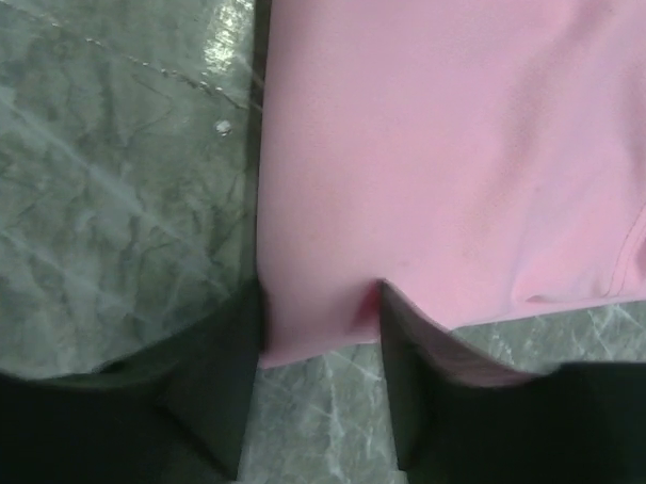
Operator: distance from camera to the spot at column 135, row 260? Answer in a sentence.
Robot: Measured from the camera, the spot at column 135, row 260 is 133 millimetres away.
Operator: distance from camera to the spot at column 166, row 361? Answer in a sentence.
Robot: Measured from the camera, the spot at column 166, row 361 is 78 millimetres away.
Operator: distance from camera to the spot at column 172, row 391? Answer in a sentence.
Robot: Measured from the camera, the spot at column 172, row 391 is 68 millimetres away.
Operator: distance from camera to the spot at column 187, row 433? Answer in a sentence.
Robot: Measured from the camera, the spot at column 187, row 433 is 75 millimetres away.
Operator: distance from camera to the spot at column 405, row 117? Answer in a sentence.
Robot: Measured from the camera, the spot at column 405, row 117 is 137 millimetres away.
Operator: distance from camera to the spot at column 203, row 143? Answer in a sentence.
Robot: Measured from the camera, the spot at column 203, row 143 is 129 millimetres away.
